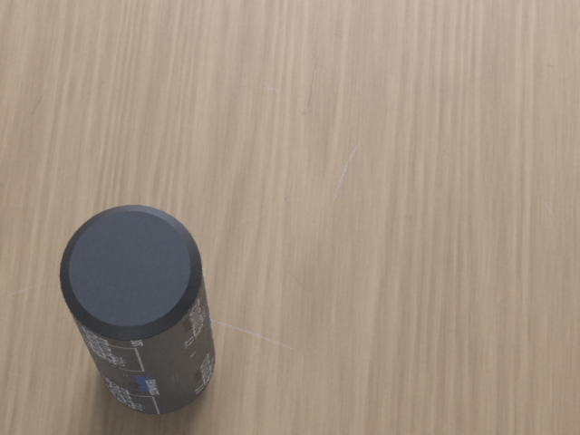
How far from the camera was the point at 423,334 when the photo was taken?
0.657 meters

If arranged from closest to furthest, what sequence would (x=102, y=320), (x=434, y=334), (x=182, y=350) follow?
1. (x=102, y=320)
2. (x=182, y=350)
3. (x=434, y=334)

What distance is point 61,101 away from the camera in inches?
27.42

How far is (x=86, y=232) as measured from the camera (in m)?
0.531

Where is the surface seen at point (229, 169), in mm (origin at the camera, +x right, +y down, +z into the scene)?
(-29, -23, 685)

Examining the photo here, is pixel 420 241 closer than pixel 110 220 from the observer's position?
No

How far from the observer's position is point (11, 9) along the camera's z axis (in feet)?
2.341

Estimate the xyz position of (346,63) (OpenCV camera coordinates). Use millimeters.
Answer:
(28, -76, 705)

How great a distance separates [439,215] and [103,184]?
0.161m

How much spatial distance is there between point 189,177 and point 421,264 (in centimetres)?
11.8

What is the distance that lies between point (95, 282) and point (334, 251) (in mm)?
174

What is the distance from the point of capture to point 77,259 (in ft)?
1.730

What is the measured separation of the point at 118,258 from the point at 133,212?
1.9 centimetres

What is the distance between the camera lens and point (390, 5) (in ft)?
2.350

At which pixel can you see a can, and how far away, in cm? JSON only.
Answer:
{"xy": [140, 306], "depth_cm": 52.1}

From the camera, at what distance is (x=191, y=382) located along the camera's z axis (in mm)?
612

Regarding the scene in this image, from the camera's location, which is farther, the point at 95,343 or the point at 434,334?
the point at 434,334

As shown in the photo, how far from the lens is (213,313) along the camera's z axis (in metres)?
0.660
